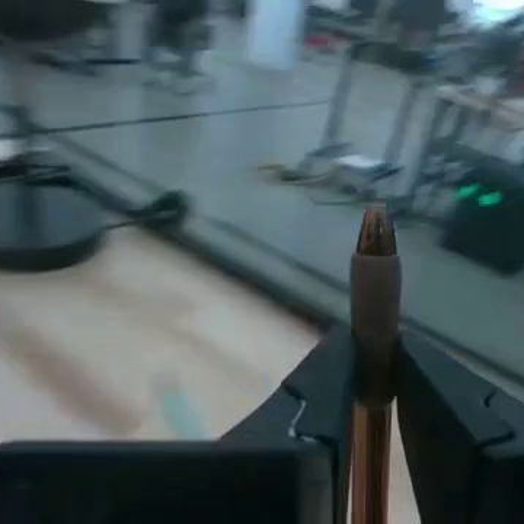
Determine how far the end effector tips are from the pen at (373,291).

The gap is 0.7 inches.

